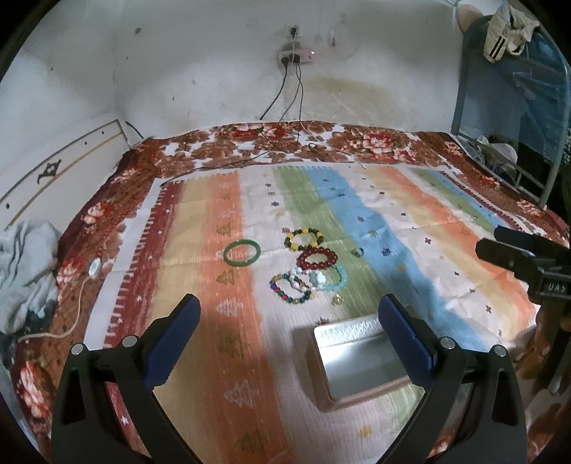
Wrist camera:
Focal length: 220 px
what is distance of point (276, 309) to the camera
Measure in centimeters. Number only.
32.2
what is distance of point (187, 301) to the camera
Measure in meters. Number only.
0.098
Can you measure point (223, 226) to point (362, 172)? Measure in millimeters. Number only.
552
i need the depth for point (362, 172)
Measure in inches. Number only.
30.2
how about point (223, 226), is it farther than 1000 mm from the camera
no
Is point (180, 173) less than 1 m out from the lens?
yes
